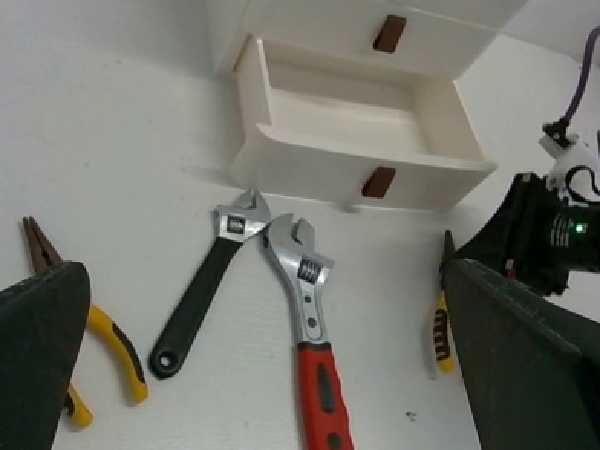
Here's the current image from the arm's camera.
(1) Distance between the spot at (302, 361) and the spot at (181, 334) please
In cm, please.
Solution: 9.7
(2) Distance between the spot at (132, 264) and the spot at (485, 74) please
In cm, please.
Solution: 57.6
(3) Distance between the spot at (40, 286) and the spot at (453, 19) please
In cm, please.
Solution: 53.2
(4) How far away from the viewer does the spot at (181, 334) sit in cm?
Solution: 44.0
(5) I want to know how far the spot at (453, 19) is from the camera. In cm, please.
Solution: 57.0
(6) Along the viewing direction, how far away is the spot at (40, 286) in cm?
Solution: 12.5
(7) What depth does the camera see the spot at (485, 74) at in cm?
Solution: 81.9
